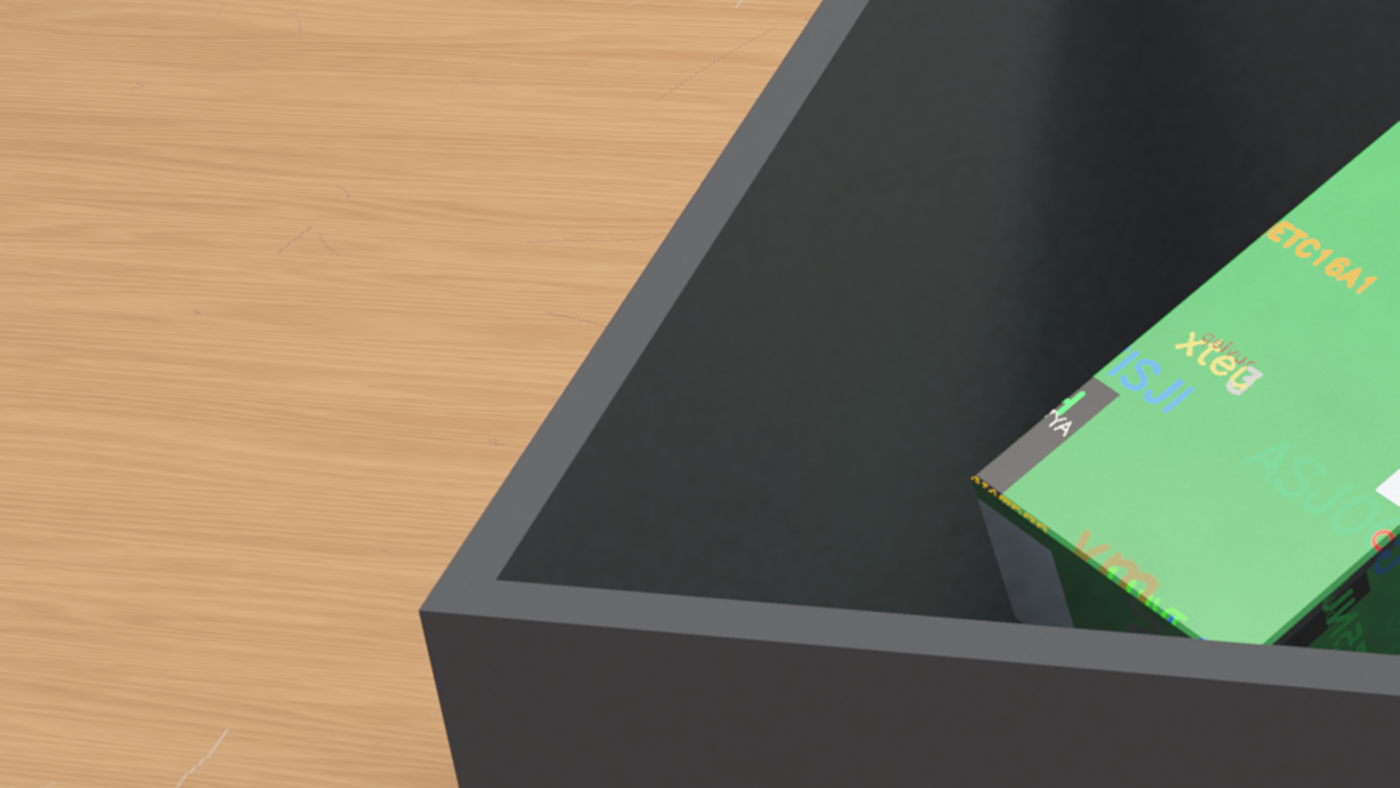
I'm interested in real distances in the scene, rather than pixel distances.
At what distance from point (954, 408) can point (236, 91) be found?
484mm

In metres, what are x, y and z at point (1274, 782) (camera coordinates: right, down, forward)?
(0.085, 0.057, 0.634)

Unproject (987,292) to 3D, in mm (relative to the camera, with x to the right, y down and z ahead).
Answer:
(61, -22, 908)

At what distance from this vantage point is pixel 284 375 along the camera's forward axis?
3.852ft

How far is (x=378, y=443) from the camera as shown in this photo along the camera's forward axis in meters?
1.14

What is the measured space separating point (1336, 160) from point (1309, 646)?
0.28 meters

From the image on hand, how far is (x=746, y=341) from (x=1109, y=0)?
237 millimetres

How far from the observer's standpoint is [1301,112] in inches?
39.51

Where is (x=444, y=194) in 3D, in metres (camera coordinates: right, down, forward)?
(-0.074, -0.058, 1.247)

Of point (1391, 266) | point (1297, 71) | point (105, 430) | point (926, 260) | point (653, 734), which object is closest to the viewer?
point (653, 734)

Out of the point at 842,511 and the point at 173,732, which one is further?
the point at 173,732

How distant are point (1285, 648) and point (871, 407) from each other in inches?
8.70

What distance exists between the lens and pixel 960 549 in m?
0.90

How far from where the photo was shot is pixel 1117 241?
100.0cm

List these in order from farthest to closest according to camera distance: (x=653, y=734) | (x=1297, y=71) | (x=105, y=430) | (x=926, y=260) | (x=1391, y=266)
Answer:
1. (x=105, y=430)
2. (x=1297, y=71)
3. (x=926, y=260)
4. (x=1391, y=266)
5. (x=653, y=734)

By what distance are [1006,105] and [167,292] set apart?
1.247 feet

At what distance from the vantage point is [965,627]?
64.7cm

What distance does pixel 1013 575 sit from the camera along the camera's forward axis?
0.80 metres

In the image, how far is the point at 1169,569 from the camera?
0.76 metres

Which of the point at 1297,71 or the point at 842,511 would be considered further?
the point at 1297,71

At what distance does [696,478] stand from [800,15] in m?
0.57

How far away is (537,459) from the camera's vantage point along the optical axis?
705 millimetres
